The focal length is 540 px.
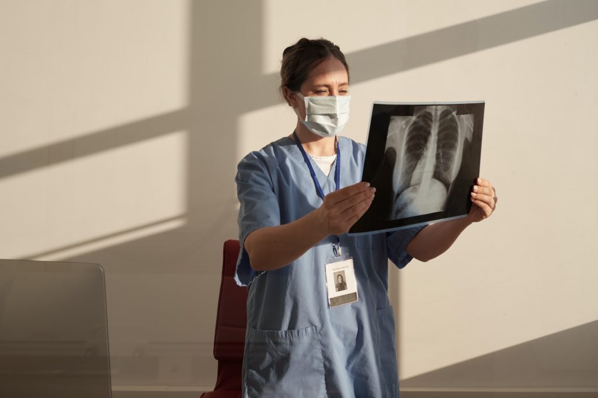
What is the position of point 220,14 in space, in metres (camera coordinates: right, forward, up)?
(-0.30, 2.04, 0.70)

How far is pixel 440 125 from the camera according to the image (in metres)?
1.24

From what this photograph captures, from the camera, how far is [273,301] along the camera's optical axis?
48.3 inches

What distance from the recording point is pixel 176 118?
2.04m

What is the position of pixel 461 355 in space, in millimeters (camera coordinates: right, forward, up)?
(689, 2271, -662)

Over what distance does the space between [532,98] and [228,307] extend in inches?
58.1

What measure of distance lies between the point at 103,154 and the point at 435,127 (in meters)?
1.30

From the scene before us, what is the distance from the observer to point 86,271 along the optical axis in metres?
1.53

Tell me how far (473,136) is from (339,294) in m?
0.51

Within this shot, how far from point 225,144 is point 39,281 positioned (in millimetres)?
827

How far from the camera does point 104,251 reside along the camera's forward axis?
206 centimetres

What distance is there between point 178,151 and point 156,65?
328 millimetres

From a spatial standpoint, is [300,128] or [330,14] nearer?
[300,128]

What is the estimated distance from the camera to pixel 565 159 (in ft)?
7.33

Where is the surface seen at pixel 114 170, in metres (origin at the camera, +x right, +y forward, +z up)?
(-0.69, 2.00, 0.11)

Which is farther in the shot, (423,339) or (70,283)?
(423,339)

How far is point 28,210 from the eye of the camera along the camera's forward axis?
6.53ft

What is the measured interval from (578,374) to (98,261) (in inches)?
81.7

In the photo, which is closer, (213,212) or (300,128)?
(300,128)

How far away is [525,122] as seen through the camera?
2.20 meters

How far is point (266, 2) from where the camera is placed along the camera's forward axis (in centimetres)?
206
